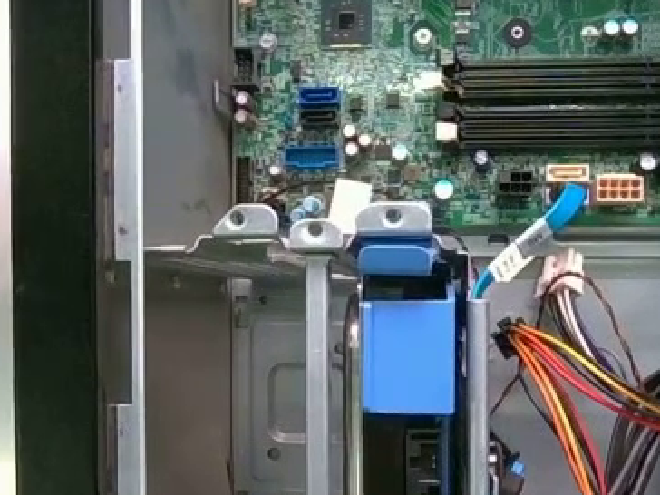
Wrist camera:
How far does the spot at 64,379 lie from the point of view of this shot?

15.7 centimetres

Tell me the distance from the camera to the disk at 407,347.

16.3 centimetres

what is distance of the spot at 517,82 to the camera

29.9 centimetres

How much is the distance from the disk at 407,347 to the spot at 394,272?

1.7 centimetres

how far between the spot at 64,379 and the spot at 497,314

19.9 centimetres

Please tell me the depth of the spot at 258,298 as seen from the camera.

32.6 centimetres

